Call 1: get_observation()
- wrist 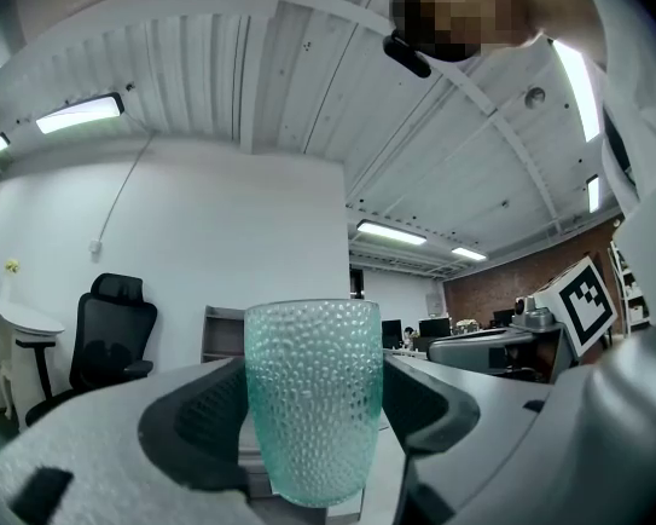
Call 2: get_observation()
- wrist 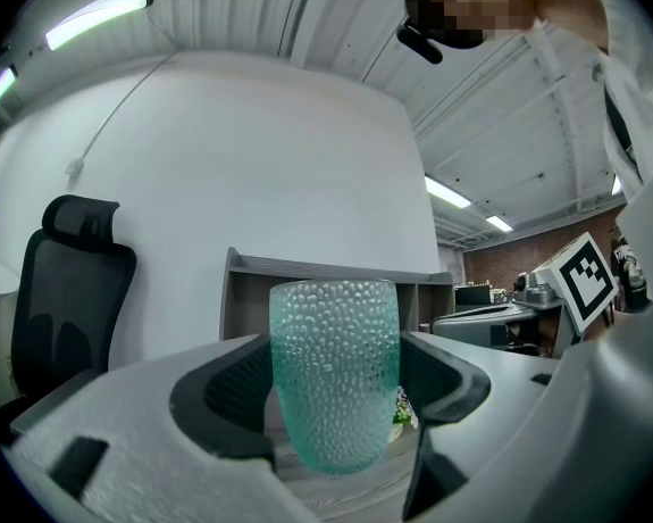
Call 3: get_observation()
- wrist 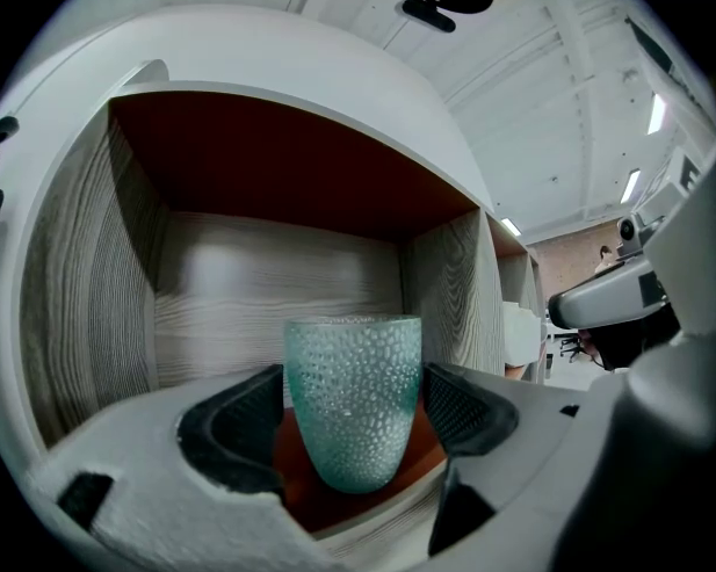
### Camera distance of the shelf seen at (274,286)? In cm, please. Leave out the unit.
17

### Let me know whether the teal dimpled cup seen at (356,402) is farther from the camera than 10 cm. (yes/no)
no

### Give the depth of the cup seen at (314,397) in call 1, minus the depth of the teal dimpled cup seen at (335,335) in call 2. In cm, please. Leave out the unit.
-3

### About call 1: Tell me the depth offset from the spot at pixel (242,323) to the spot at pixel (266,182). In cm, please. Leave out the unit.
40

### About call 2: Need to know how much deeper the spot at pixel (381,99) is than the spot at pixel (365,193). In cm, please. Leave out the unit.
25

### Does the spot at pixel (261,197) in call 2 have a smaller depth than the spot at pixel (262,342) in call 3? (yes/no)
no

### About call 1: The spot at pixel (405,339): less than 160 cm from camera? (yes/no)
no

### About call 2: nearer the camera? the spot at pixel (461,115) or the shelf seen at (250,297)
shelf seen at (250,297)

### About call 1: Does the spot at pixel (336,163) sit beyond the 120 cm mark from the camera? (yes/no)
yes

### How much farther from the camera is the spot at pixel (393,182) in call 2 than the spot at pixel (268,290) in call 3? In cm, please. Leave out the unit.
67

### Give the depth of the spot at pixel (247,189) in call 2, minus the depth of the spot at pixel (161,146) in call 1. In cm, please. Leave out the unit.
-56

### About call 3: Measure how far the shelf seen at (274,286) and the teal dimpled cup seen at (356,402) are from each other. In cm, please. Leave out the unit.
15

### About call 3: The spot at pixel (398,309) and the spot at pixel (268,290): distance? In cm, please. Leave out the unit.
17

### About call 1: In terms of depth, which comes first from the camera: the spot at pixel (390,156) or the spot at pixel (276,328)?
spot at pixel (276,328)

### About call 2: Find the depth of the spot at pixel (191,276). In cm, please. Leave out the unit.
48

